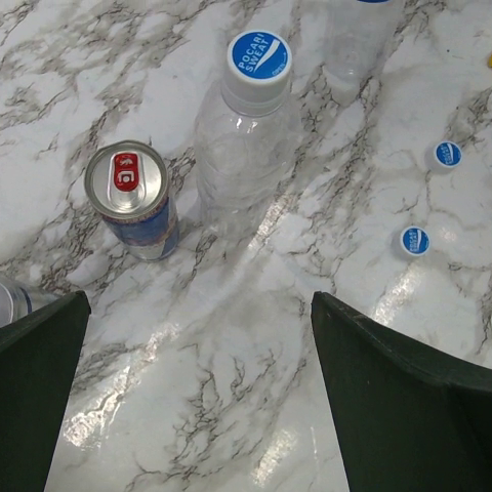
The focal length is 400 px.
If the gripper were lined up over the can at <130, 200> but meant to reach the capped bottle at <248, 133>, which way should it shift in the image, left or right?
right
Is it wrong to say that the can at <130, 200> sits right of the capped bottle at <248, 133> from the camera's point of view?
yes
